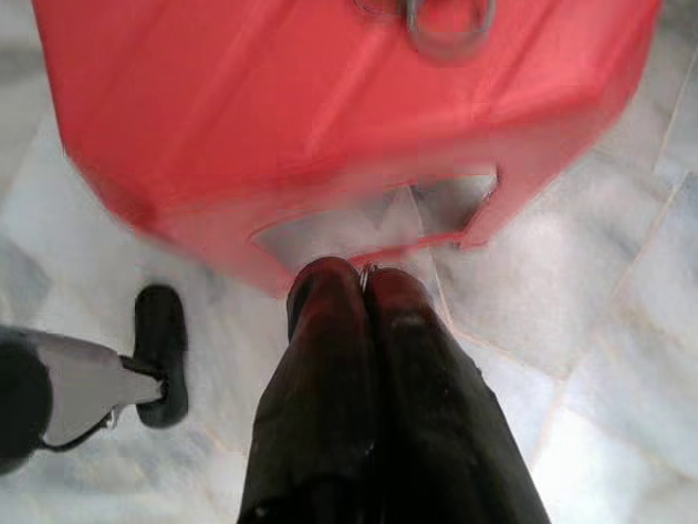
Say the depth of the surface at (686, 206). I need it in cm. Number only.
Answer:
62.9
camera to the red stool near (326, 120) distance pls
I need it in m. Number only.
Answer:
0.198
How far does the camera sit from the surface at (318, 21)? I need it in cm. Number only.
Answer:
19.8
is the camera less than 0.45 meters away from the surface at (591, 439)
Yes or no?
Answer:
No.
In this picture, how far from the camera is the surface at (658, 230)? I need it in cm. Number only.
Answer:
62.8
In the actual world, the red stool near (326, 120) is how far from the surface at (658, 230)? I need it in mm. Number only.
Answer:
620
